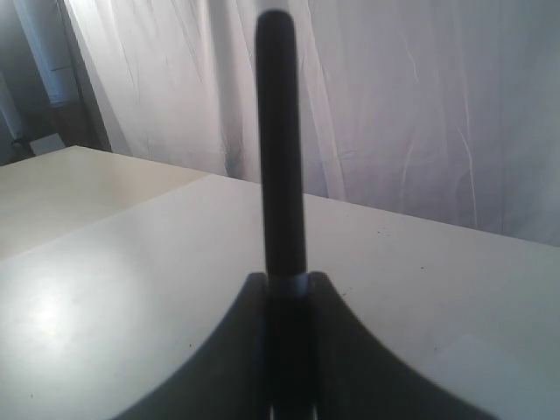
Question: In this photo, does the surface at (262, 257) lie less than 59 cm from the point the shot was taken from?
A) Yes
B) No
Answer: B) No

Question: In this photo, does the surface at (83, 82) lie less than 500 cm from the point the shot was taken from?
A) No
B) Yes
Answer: B) Yes

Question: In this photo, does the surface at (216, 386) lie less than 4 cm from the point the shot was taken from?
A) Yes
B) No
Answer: B) No

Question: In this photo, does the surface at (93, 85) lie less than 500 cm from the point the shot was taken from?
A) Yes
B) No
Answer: A) Yes

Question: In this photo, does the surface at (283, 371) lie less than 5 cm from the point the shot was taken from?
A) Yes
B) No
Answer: B) No

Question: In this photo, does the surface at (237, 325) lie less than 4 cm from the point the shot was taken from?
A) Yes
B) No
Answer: B) No

